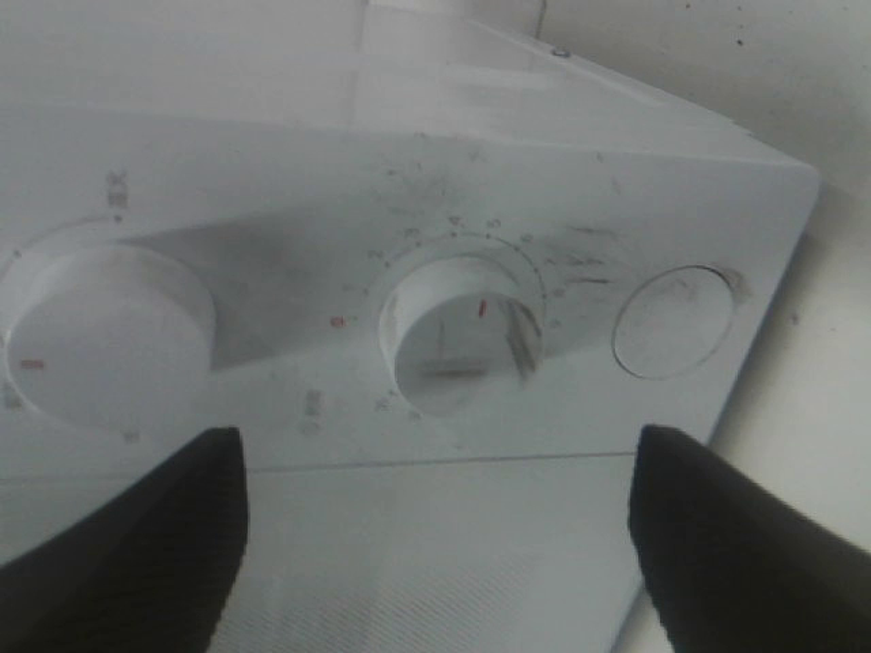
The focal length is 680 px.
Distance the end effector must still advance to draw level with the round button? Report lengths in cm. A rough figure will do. 7
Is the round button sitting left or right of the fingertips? right
